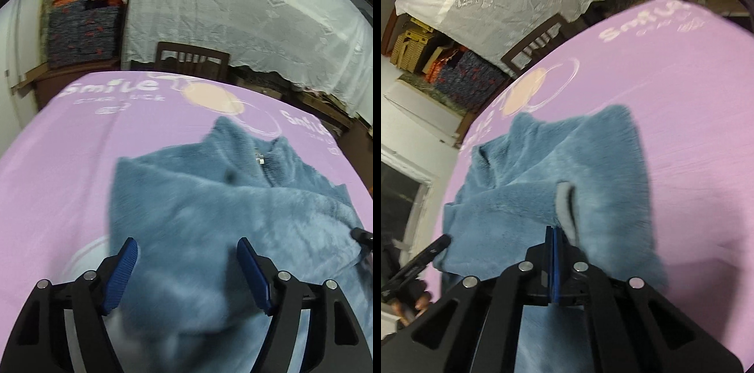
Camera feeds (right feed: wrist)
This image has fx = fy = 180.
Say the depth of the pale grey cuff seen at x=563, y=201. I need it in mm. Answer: about 117 millimeters
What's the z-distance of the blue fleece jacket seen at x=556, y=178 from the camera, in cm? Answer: about 13.8 centimeters
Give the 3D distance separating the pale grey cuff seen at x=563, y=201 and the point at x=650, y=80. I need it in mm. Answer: about 164 millimeters
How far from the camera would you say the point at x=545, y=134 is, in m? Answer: about 0.192 meters
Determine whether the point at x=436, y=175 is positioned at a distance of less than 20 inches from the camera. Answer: no
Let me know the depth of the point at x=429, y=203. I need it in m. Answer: about 0.971 meters
